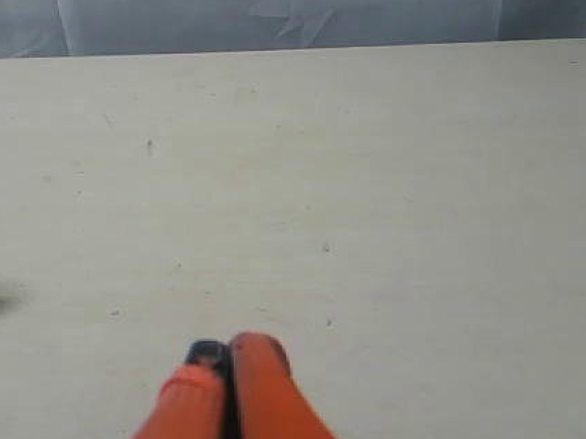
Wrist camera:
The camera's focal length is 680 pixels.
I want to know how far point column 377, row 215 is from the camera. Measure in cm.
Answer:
Looks like 45.0 centimeters.
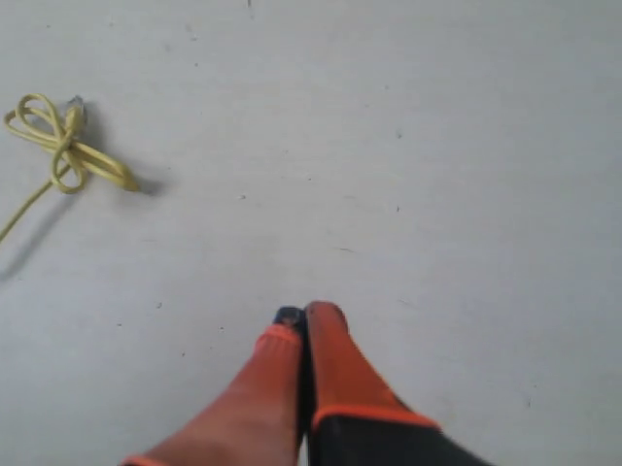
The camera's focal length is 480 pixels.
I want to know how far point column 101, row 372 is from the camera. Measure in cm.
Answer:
Looks like 32.3 centimeters.
